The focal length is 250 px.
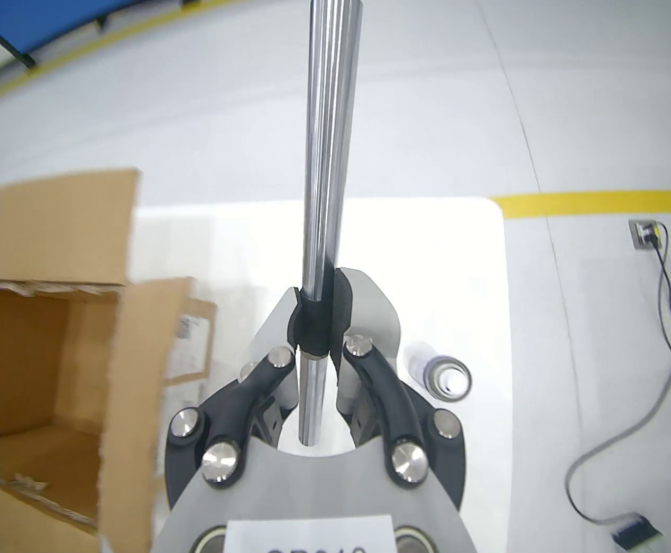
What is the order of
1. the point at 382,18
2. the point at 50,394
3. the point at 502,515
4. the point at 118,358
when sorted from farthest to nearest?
the point at 382,18 → the point at 50,394 → the point at 502,515 → the point at 118,358

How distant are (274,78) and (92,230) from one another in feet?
4.354

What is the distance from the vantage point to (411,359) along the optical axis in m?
0.339

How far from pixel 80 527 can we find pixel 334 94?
412mm

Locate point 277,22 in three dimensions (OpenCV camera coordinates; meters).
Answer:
(-0.314, -1.358, 1.293)

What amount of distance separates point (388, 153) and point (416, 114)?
0.741 ft

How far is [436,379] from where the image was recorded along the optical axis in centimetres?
23.8

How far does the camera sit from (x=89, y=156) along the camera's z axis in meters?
1.229

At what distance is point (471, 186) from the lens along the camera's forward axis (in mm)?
961

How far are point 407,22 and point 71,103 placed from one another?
6.449 feet

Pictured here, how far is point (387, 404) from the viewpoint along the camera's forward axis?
70mm

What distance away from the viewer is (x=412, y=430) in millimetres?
63

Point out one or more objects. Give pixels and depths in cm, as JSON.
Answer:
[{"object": "canister", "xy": [443, 375], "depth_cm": 23.3}, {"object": "rod", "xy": [328, 156], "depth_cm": 9.9}, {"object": "box", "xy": [59, 326], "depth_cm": 38.4}]

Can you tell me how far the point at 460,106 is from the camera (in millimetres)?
1048

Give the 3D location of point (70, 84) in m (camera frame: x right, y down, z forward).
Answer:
(-1.688, -1.234, 1.402)

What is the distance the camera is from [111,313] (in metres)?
0.393

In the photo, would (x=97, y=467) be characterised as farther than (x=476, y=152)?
No

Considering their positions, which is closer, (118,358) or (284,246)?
(118,358)
